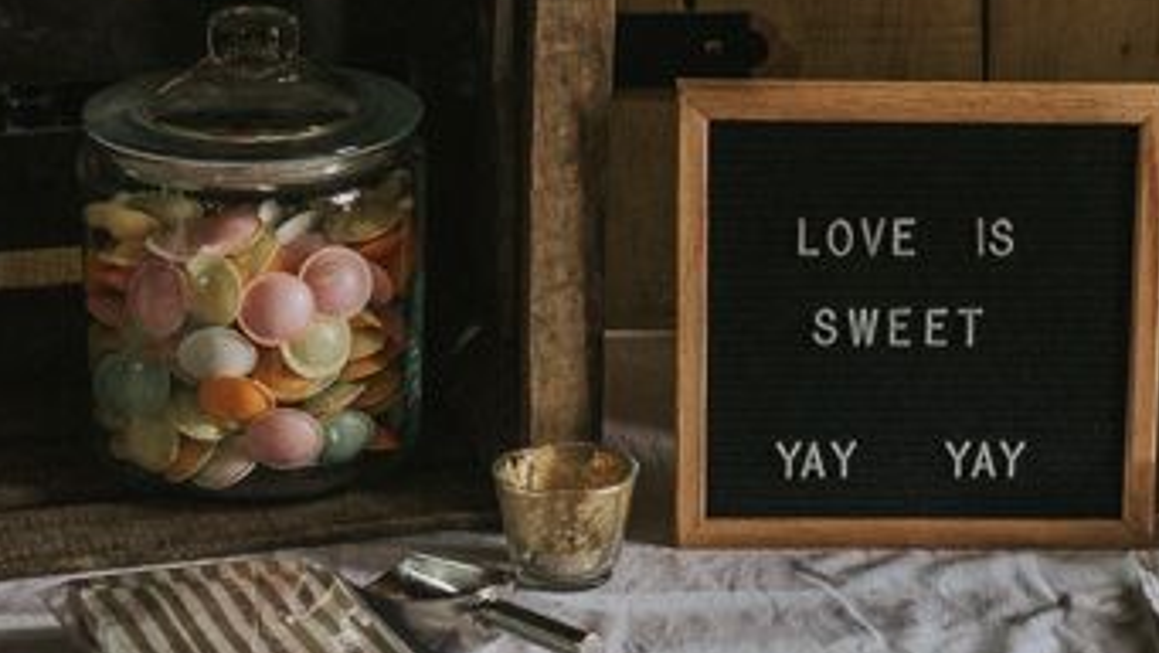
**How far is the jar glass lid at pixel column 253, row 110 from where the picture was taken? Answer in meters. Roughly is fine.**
Its depth is about 2.58 meters.

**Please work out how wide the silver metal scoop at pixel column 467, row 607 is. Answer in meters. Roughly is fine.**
I'd put it at 0.04 meters.

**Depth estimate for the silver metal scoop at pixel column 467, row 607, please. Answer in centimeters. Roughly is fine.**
250 centimeters or so.

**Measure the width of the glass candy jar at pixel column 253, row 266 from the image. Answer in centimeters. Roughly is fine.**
About 17 centimeters, judging by the image.

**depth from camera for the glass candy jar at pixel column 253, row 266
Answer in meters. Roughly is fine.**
It's about 2.54 meters away.

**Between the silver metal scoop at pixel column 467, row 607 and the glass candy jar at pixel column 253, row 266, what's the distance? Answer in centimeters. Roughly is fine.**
Around 21 centimeters.

